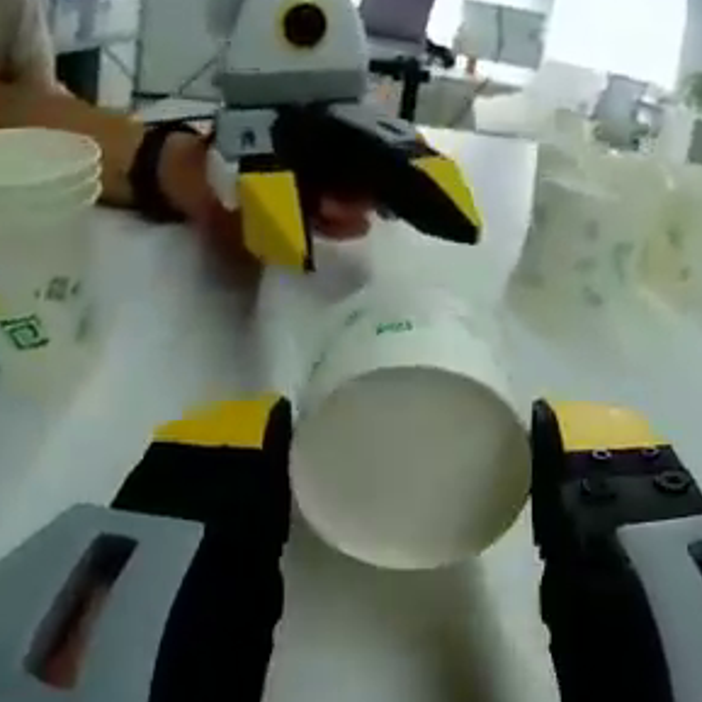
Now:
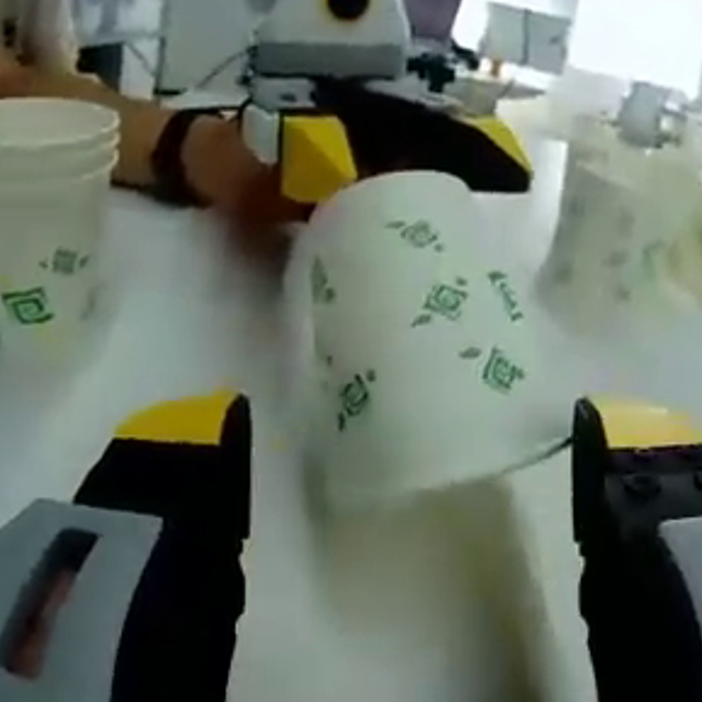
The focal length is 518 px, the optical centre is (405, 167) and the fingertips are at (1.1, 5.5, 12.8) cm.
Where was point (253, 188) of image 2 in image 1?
[221, 218]
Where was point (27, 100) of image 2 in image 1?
[13, 132]
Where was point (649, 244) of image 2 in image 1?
[618, 247]
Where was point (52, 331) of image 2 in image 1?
[47, 355]
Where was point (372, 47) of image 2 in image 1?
[333, 72]
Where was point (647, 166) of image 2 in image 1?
[613, 171]
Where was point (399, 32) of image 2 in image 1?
[359, 57]
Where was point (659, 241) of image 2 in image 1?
[628, 244]
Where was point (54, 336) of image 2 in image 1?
[50, 360]
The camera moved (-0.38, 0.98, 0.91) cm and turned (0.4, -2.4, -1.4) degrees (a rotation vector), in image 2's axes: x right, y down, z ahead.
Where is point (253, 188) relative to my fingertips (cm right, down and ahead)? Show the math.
Same point in image 1: (221, 218)
Lens distortion: too large to triangulate
Estimated depth ≈ 31.1 cm
Right of the camera ≈ -9.4 cm
Down from the camera ≈ 1.3 cm
Offset = (right, down, depth) − fingertips = (-9.4, 1.3, 31.1) − (1.1, 5.5, 12.8) = (-10.5, -4.2, 18.3) cm
If I closed now, would that point be between the fingertips? no
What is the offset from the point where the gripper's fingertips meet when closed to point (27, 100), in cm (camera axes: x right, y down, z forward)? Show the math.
Same point in image 1: (13, 132)
Lens distortion: too large to triangulate
Estimated depth ≈ 16.5 cm
Right of the camera ≈ -15.1 cm
Down from the camera ≈ -2.7 cm
Offset = (right, down, depth) − fingertips = (-15.1, -2.7, 16.5) − (1.1, 5.5, 12.8) = (-16.2, -8.2, 3.7) cm
If I closed now, would that point be between the fingertips? no
